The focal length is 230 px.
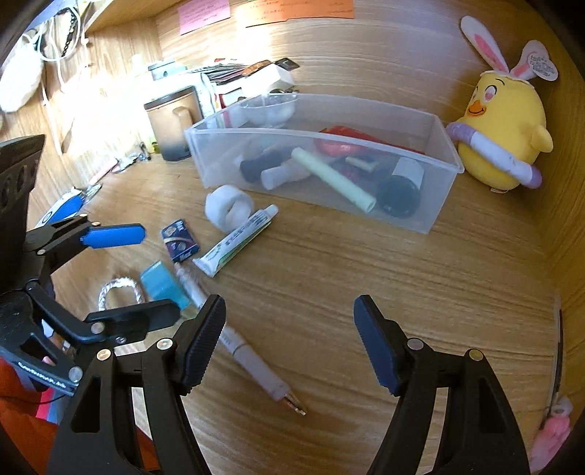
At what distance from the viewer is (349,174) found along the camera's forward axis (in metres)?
0.17

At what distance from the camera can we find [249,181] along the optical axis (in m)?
0.23

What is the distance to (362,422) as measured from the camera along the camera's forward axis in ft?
0.30

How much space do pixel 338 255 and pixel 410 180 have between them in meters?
0.08

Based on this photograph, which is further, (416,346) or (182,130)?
(182,130)

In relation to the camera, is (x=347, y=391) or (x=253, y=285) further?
(x=253, y=285)

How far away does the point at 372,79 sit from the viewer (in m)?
0.29

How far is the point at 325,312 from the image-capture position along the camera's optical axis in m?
0.14

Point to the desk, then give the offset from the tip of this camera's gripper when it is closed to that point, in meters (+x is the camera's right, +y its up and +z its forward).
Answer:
(366, 263), offset (0.058, 0.020, 0.036)

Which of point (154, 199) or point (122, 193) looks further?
point (122, 193)

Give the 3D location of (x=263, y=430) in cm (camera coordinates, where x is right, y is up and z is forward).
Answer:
(-1.3, -10.5, 9.3)

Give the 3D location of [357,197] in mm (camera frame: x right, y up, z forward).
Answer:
(60, 38, 185)

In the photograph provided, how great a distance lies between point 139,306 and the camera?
95mm

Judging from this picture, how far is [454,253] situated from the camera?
15.9cm

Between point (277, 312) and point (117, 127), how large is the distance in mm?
528

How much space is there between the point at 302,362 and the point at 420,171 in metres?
0.15

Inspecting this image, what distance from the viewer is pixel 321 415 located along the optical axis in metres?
0.10

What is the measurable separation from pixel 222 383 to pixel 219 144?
0.20 metres
